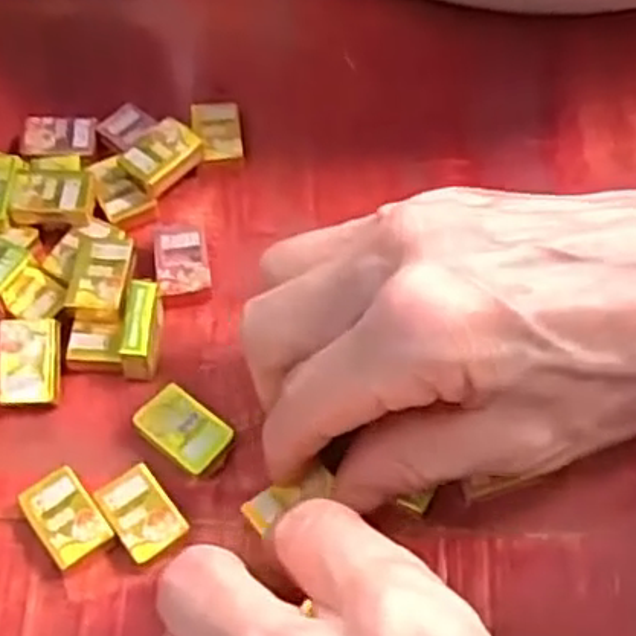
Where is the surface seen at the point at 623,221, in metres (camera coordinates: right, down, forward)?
(0.067, -0.021, 0.208)

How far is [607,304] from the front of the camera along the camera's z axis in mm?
194

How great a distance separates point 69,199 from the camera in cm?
28.7

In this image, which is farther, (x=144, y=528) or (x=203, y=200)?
(x=203, y=200)

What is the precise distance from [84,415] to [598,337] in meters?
0.146

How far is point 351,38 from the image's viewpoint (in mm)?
343

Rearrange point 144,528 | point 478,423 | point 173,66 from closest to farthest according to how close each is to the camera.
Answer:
point 478,423
point 144,528
point 173,66

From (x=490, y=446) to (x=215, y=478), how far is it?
81 mm

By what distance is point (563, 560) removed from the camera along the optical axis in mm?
245

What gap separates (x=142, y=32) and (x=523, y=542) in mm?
234

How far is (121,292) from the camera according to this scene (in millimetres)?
269

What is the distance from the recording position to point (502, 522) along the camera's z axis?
250 mm

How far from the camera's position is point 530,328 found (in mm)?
190

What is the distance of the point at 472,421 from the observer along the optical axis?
0.698 feet

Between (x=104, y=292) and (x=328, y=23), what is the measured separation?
0.466 feet

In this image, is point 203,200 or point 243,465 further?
point 203,200

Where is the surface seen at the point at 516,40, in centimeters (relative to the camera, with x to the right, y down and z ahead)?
(7.1, -9.9, 34.2)

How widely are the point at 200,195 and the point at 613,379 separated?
0.522ft

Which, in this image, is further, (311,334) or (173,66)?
(173,66)

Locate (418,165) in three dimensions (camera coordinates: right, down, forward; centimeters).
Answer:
(3.4, -5.1, 31.9)

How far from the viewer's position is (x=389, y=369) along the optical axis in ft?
0.635

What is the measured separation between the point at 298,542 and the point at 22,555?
94mm

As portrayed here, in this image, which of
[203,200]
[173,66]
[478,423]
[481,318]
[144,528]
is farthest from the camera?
[173,66]
